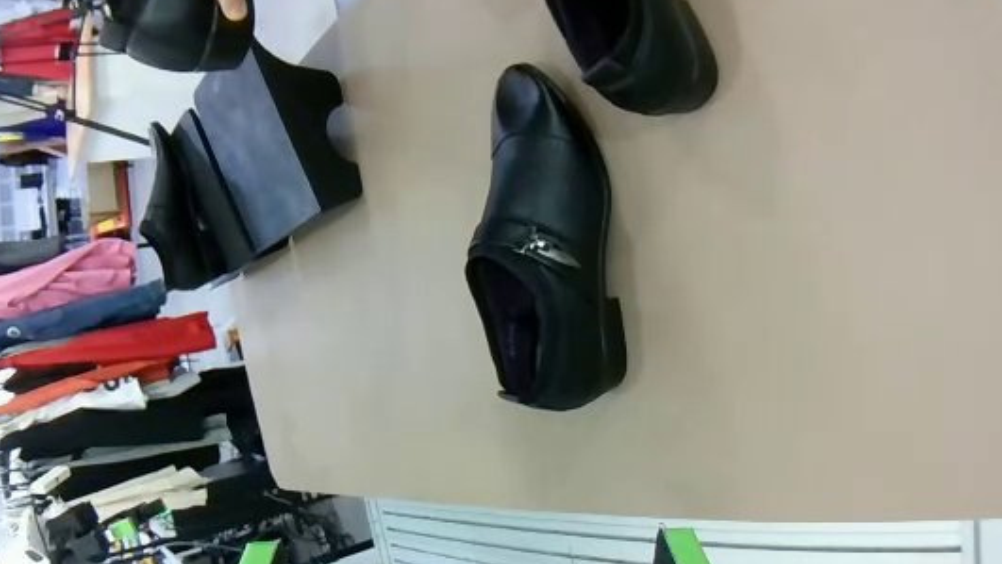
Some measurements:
**How broad is the black dress shoe at [538, 255]? In inches, please. Return JSON.**
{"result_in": 3.9}

**If I'm looking through this camera, how far away is the black dress shoe at [538, 255]? In inches, please. Return JSON.**
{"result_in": 18.7}

